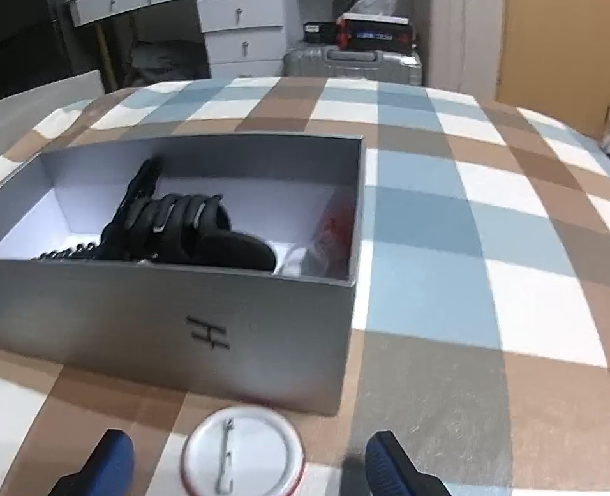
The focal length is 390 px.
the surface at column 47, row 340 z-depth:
13.4 centimetres
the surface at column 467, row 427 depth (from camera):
12.6 centimetres
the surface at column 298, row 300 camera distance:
9.8 centimetres
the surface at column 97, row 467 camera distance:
7.5 centimetres
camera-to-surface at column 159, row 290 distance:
10.4 centimetres
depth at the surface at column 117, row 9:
134.7 centimetres
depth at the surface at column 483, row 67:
130.0 centimetres
